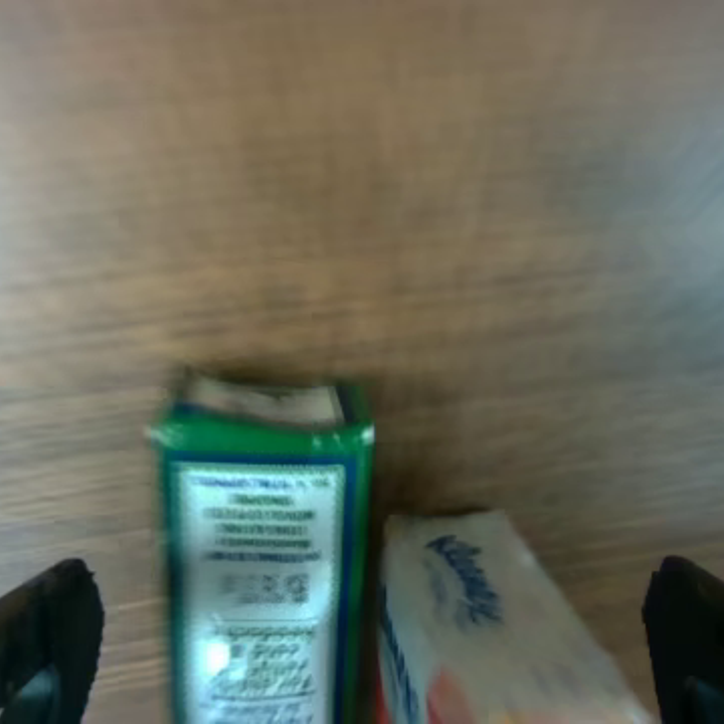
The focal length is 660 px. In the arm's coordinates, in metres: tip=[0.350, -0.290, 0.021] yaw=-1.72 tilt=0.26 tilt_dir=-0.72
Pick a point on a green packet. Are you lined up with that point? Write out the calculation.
Green packet: at (262, 445)
Where the gripper would land: (367, 579)
Offset right in the image ≈ -0.015 m
Offset up in the image ≈ 0.023 m
Image right, in the arm's axes = (cos(yaw), sin(yaw)) = (cos(-1.72), sin(-1.72)) = (-0.149, -0.989)
Image up, in the arm's axes = (-sin(yaw), cos(yaw)) = (0.989, -0.149)
Move = offset right · image right + offset up · image up = -0.015 · (-0.149, -0.989) + 0.023 · (0.989, -0.149) = (0.025, 0.011) m
Target = tip + move = (0.350, -0.290) + (0.025, 0.011) = (0.375, -0.279) m
Distance to move = √(0.025² + 0.011²) = 0.027 m
Lined up (within 0.02 m)? 0.027 ≥ 0.02, so no
